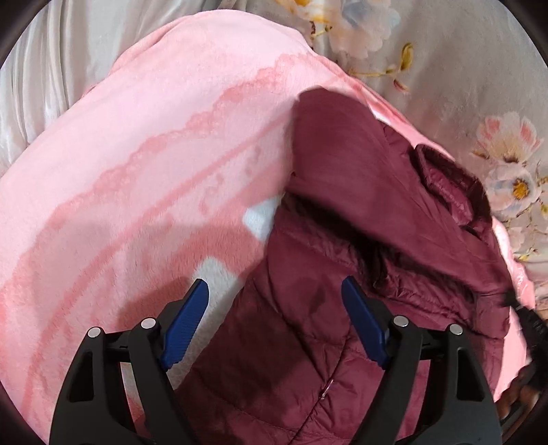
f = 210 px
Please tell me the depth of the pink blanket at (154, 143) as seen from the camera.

Around 6.9 in.

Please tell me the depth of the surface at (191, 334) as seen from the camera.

Around 3.4 in.

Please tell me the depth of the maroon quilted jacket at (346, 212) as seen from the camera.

Around 5.4 in.

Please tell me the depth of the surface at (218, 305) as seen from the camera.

Around 4.9 in.

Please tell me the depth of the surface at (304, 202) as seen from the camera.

Around 6.7 in.

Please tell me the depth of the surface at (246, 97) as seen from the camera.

Around 9.0 in.

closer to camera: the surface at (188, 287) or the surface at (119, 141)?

Should be the surface at (188, 287).

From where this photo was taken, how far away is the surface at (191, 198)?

Around 6.2 in.

